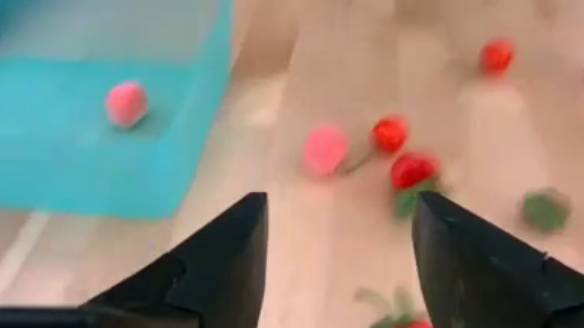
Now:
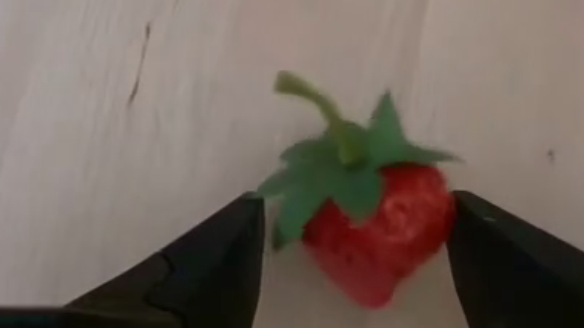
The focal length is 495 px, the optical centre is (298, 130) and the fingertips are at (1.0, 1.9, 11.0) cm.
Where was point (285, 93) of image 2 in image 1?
[358, 301]
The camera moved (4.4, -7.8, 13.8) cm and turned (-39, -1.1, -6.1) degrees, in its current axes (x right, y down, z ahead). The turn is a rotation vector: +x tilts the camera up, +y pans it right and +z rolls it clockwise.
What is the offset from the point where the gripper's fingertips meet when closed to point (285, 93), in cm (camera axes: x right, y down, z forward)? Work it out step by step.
Same point in image 1: (358, 301)
Lens distortion: small
With the camera's turn undone = (358, 301) rotated by (39, 1.1, 6.1) degrees = (368, -43)
Shift in y = -43 - 93 = -136 px
Pixels from centre = -43 - 130 = -173 px
Depth = (focal length × move down - pixels from centre × move ahead) / shift = (495 × (-7.8) - (-173) × 13.8) / (-136) = (-3861 - (-2387.4)) / (-136) = -1473.6 / (-136) = 10.8 cm
Right of the camera = (x - centre x) × depth / focal length = (285 - 298) × 10.8 / 495 = -0.3 cm
Down from the camera = (y - centre y) × depth / focal length = (93 - 130) × 10.8 / 495 = -0.8 cm
Offset = (right, down, depth) - fingertips = (-0.3, -0.8, 10.8) - (1.0, 1.9, 11.0) = (-1.3, -2.7, -0.2) cm
Would the fingertips close on that exact spot? no
